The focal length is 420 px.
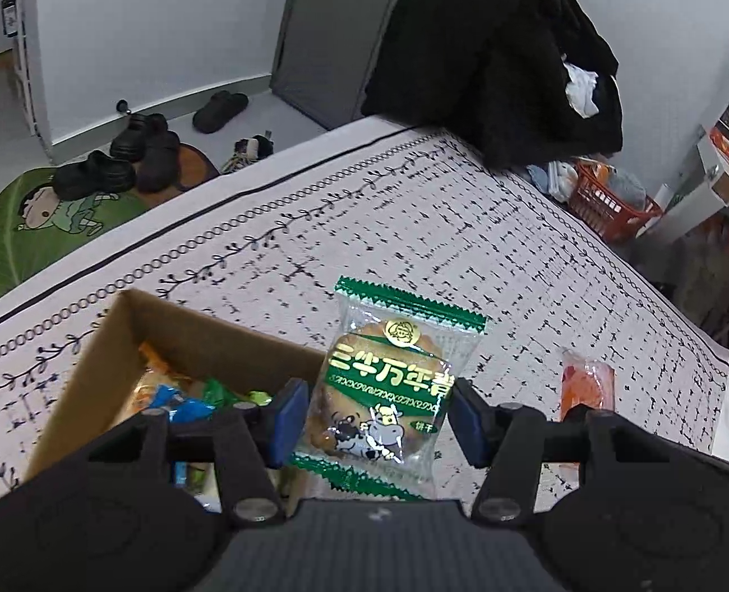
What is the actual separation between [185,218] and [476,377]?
0.331 meters

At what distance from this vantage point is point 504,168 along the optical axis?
60.0 cm

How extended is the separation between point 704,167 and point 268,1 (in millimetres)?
1407

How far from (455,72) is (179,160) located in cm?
90.0

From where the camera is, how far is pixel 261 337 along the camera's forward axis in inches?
9.72

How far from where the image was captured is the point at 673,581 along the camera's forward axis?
0.114ft

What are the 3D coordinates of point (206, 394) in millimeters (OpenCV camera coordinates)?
(-112, 70, 277)

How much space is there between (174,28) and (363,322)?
134.1 centimetres

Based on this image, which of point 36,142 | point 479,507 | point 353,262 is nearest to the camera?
point 479,507

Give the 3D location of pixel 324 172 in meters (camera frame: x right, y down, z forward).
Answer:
(-0.050, -0.153, 0.502)

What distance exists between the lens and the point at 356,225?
462 millimetres

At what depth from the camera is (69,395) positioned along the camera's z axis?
195 millimetres

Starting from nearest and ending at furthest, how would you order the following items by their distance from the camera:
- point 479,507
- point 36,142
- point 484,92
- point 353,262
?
1. point 479,507
2. point 353,262
3. point 484,92
4. point 36,142

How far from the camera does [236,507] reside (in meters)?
0.062

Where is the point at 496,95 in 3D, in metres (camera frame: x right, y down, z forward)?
(0.186, -0.286, 0.526)

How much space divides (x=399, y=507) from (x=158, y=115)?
1.405 meters

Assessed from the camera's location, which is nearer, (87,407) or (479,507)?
(479,507)

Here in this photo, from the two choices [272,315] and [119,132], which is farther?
[119,132]

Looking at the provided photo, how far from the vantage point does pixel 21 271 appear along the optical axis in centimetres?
75.3

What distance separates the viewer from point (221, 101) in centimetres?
127.2

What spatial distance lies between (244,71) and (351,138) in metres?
1.103

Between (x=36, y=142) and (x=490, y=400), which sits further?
(x=36, y=142)

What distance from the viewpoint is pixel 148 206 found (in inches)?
38.68
